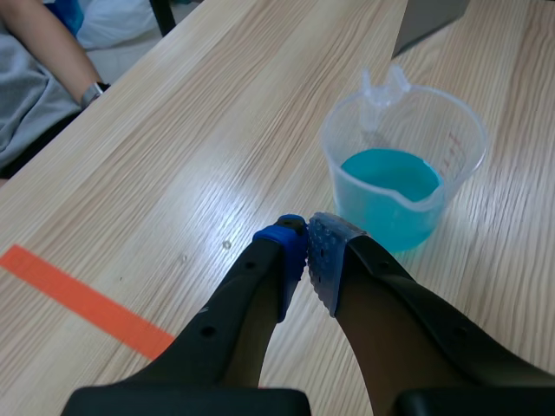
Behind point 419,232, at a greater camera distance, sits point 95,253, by forty-seven millimetres.
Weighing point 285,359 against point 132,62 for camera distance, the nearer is point 285,359.
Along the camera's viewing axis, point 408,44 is three hundred ninety-four millimetres out.
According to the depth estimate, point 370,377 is ninety-four millimetres from the camera.
